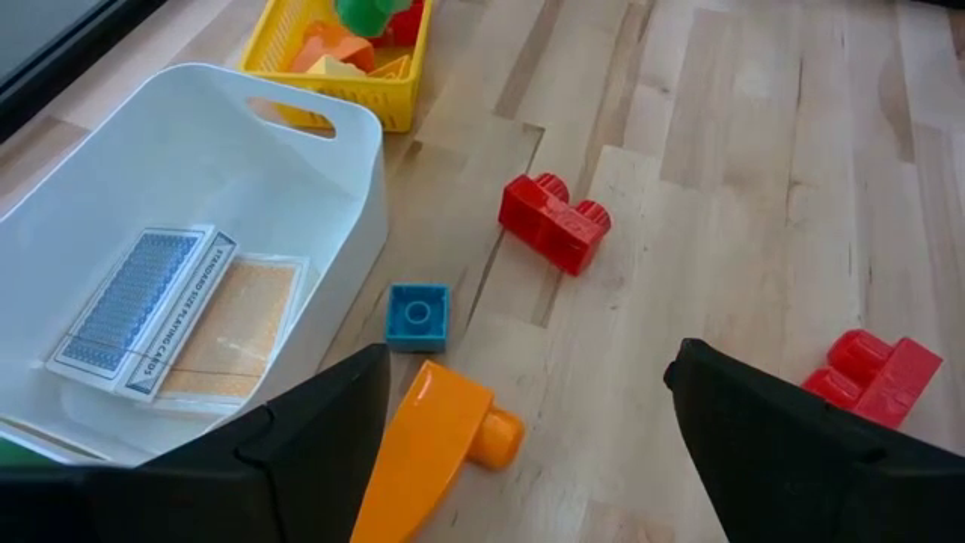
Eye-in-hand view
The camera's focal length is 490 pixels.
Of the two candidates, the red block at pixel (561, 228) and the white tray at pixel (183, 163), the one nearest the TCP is the red block.
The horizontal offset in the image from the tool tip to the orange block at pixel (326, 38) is 130 millimeters to the left.
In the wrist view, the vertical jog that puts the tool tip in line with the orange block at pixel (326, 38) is 98 millimeters up.
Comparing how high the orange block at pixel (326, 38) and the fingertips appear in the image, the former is higher.
